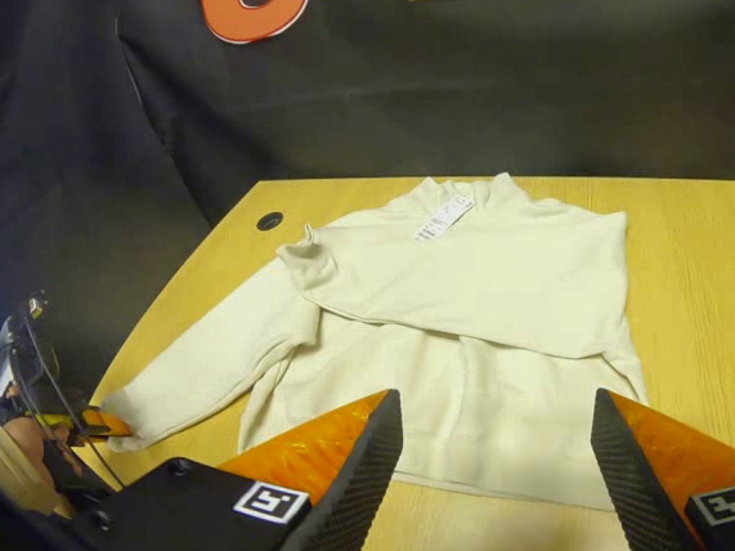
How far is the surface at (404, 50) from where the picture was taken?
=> About 551mm.
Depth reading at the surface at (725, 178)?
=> About 482mm.
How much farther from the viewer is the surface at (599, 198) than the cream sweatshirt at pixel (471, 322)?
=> About 129mm.
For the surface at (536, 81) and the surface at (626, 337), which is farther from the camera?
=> The surface at (536, 81).
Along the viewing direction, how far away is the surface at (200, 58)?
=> About 691mm.
